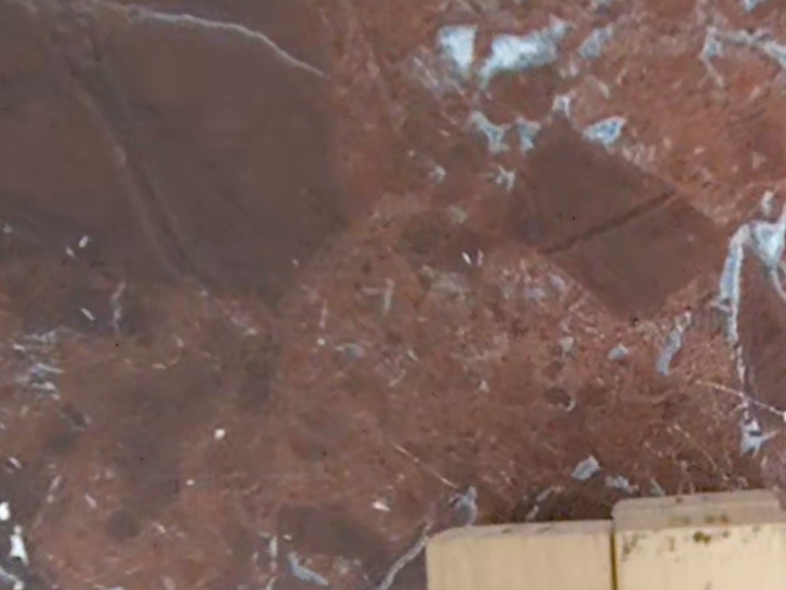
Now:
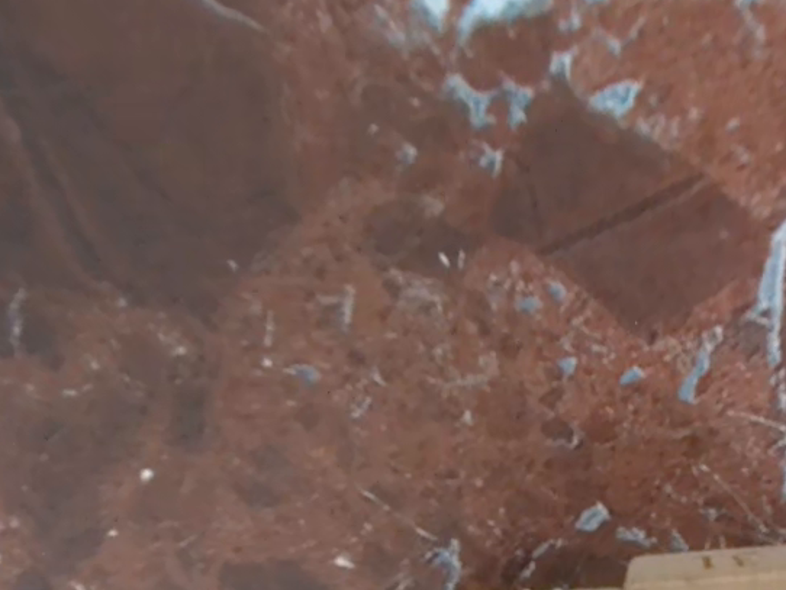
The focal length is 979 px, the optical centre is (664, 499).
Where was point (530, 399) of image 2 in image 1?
[534, 371]
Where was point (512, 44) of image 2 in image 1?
[523, 88]
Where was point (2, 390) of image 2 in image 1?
[103, 364]
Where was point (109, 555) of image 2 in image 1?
[186, 501]
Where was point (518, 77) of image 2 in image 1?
[527, 114]
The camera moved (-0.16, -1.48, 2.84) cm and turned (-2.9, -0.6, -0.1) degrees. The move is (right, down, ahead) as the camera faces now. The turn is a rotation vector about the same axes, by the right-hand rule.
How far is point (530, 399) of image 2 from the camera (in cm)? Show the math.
Same point in image 1: (534, 371)
Lens distortion: small, but non-square pixels can throw off triangulation
Estimated depth ≈ 12.7 cm
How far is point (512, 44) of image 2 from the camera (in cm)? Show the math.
Same point in image 1: (523, 88)
Lens distortion: small, but non-square pixels can throw off triangulation
Estimated depth ≈ 12.1 cm
